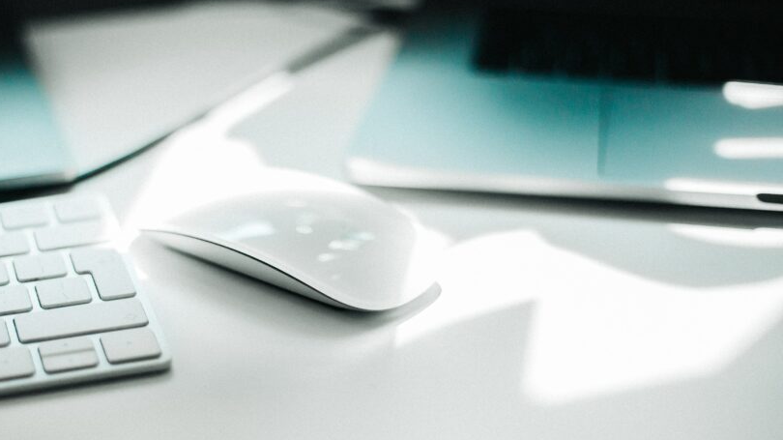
<question>I want to know how far the keyboard key @ (80,320) is from the camera. (Unit: cm) Roughly is fine.</question>
<answer>Maybe 45 centimeters.</answer>
<question>Between the computer mouse @ (311,241) and the spot at pixel (32,412), how far is it in cm? Roughly is fine.</question>
<answer>That's roughly 11 centimeters.</answer>
<question>I'm trying to figure out if the computer mouse @ (311,241) or the spot at pixel (451,90) is closer to the camera. Which?</question>
<answer>Pretty sure it's the computer mouse @ (311,241).</answer>
<question>Along the viewing direction, how far away is the spot at pixel (244,383) in cm? Roughly is fine.</question>
<answer>44 centimeters from the camera.</answer>
<question>Along the viewing direction, how far away is the spot at pixel (32,412) in cm? Roughly is fine.</question>
<answer>Somewhere near 43 centimeters.</answer>
<question>Guess how far the spot at pixel (310,237) is from the lens. (Unit: cm) Roughly is fine.</question>
<answer>47 centimeters.</answer>
